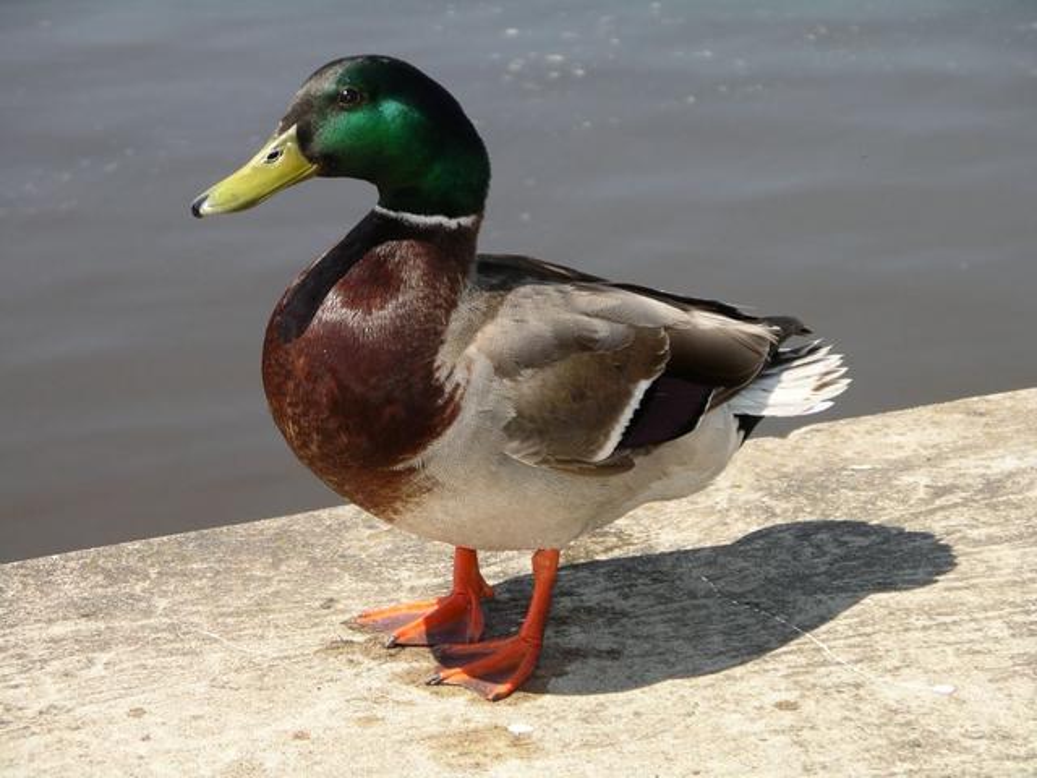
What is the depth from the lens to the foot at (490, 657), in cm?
188.1
